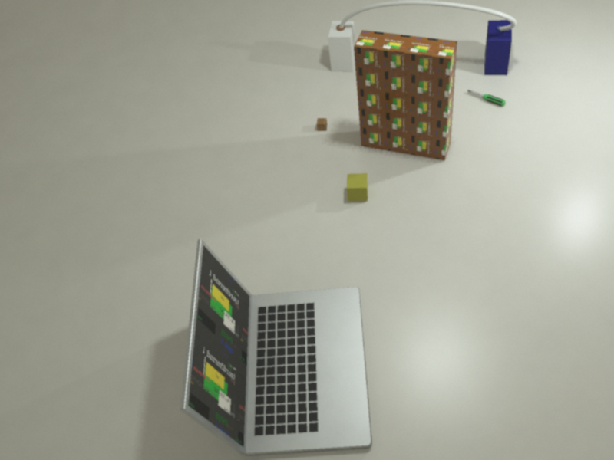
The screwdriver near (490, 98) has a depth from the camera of 1.66 m.
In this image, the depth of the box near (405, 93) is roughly 1.46 m.
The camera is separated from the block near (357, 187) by 1.49 m.
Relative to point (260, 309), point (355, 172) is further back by 0.22 m.
